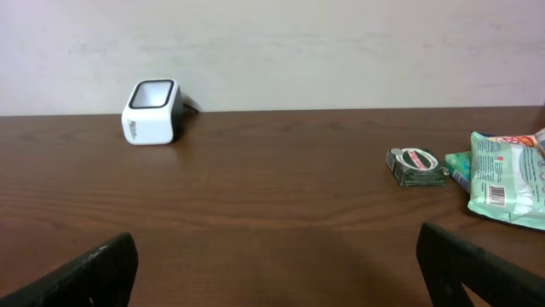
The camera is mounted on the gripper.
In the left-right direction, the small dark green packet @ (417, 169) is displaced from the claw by 19.6 cm to the right.
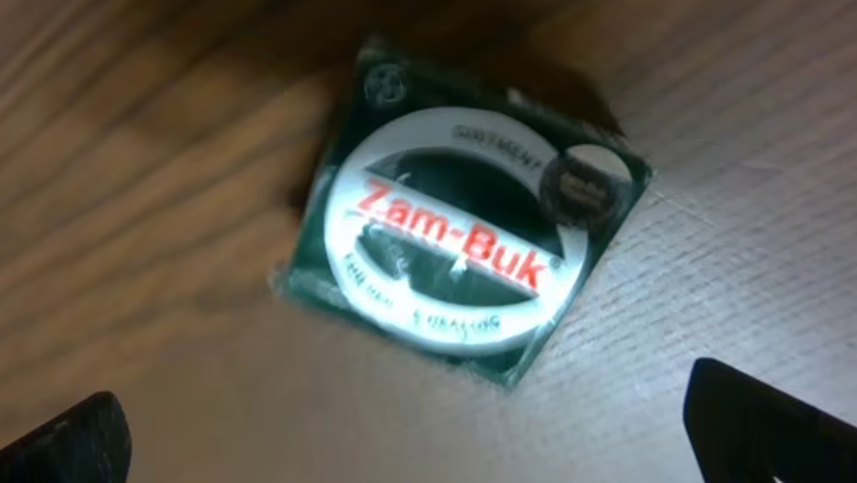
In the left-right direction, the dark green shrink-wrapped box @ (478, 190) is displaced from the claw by 1.8 cm to the right.
